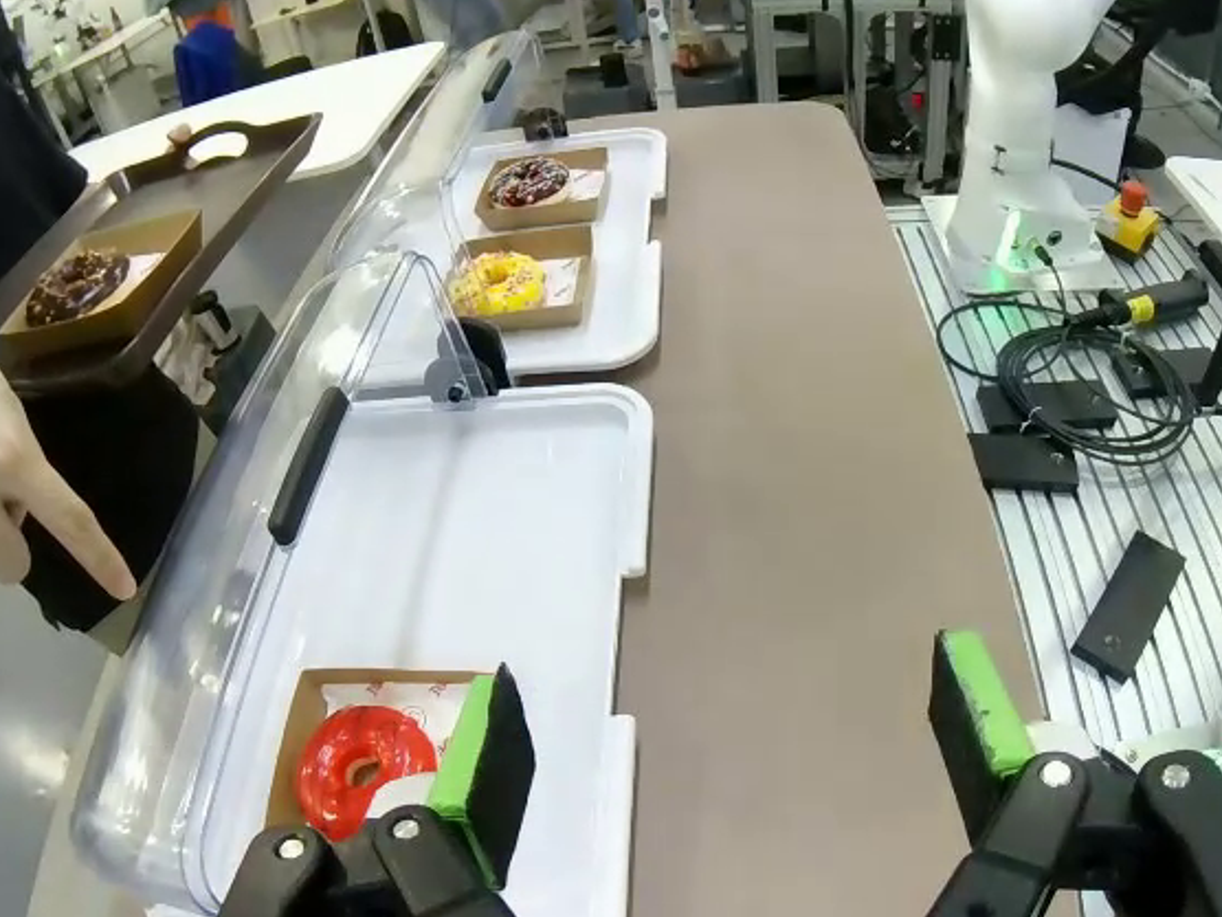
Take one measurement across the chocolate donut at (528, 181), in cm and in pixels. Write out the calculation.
Real size ~ 9.0 cm
Edges: (491, 194), (566, 168)
Apparent size = sqrt((566 - 491)**2 + (194 - 168)**2) = 79 px
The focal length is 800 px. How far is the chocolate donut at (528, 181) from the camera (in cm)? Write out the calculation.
Distance from the camera = focal length * real size / apparent size = 800 * 9.0 / 79 = 91.1 cm
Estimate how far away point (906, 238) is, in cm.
105.0
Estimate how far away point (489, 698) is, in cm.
12.6
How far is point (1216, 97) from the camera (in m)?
2.675
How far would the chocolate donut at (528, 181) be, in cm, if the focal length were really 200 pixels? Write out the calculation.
Distance from the camera = focal length * real size / apparent size = 200 * 9.0 / 79 = 22.8 cm
